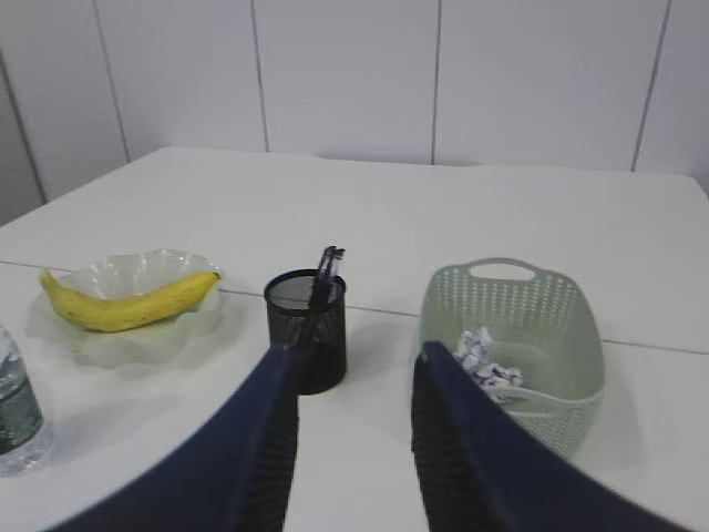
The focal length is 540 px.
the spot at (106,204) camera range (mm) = 1062
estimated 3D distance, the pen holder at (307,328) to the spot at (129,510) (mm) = 458
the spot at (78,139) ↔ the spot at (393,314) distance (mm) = 1244
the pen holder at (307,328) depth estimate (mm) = 517
